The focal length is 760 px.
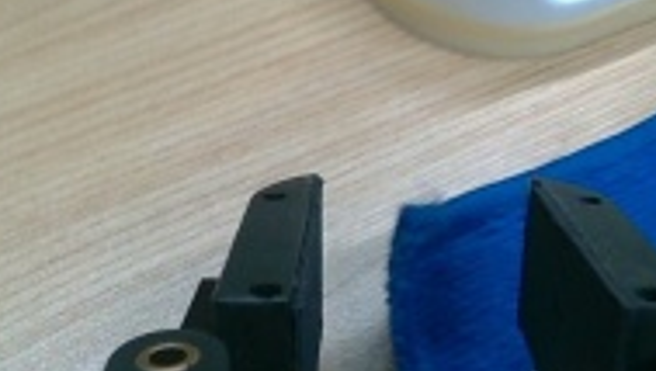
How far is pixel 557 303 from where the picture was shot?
0.288 ft

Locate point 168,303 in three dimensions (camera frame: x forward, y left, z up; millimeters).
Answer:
(126, 26, -20)

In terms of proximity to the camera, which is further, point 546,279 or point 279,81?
point 279,81

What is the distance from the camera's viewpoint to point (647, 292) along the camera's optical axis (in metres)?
0.074

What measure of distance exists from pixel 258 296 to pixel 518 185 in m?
0.076

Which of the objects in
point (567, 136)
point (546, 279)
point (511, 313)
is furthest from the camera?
point (567, 136)

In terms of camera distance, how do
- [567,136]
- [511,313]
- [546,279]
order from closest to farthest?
[546,279] → [511,313] → [567,136]

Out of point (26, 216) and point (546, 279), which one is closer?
point (546, 279)

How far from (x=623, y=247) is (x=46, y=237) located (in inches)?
3.77

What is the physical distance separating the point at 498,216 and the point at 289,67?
0.053 metres

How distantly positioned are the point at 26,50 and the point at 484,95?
0.094 metres

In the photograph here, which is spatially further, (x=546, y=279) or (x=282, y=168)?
(x=282, y=168)

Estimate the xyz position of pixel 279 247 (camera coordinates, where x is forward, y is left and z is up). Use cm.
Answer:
(8.4, 0.5, -0.7)

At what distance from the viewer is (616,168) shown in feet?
0.464

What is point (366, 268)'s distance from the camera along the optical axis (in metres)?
0.130

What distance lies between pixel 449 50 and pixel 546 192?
0.071 m

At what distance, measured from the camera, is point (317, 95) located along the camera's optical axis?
0.498 feet

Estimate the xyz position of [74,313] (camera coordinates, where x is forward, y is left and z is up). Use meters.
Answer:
(0.124, 0.041, -0.021)

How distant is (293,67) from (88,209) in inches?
1.96

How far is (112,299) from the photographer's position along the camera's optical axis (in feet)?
0.413

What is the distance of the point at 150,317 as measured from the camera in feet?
0.408

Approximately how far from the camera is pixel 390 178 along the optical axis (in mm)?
141

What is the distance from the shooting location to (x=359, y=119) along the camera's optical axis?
14.8 centimetres
